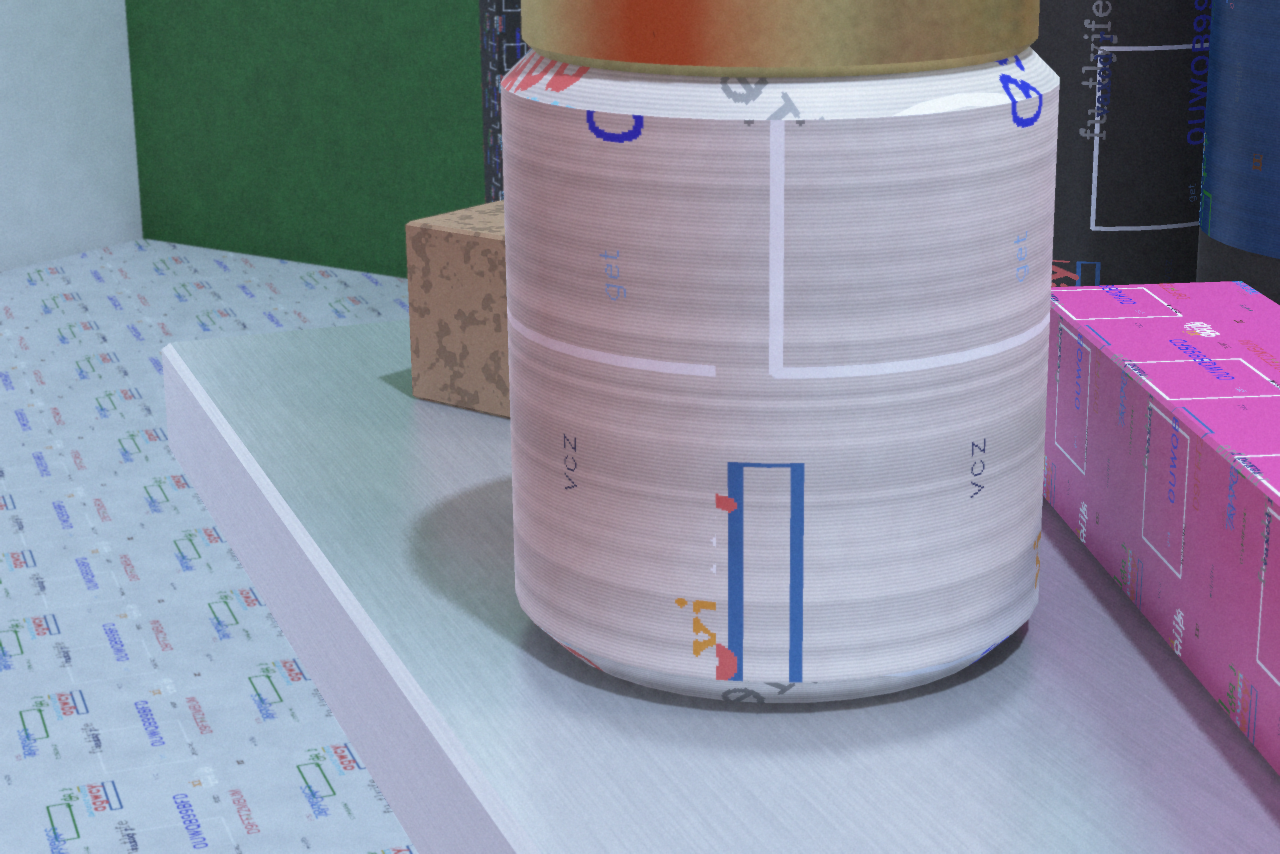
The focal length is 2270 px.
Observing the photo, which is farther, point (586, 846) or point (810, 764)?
point (810, 764)

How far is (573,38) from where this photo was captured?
338mm

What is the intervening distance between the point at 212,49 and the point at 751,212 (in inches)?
167.10

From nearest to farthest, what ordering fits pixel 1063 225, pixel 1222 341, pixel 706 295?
pixel 706 295 < pixel 1222 341 < pixel 1063 225

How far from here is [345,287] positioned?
421.7 cm

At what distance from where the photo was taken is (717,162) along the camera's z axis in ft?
1.069

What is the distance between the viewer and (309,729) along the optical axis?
230.3 cm

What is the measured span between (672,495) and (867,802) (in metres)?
0.055

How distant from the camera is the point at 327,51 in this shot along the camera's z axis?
13.964ft

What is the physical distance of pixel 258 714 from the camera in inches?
92.14

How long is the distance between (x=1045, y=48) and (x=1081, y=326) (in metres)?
0.136

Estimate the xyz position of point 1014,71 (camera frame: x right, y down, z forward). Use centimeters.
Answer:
(5.6, -5.4, 34.3)

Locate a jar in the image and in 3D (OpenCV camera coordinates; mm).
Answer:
(778, 336), at (20, -13, 332)

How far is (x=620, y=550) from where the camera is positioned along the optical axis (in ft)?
1.148

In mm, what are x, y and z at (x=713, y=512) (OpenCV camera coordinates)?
(11, 13, 341)

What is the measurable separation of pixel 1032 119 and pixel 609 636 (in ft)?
0.337

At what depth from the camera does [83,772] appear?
7.254 feet

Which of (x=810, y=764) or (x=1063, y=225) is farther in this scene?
(x=1063, y=225)
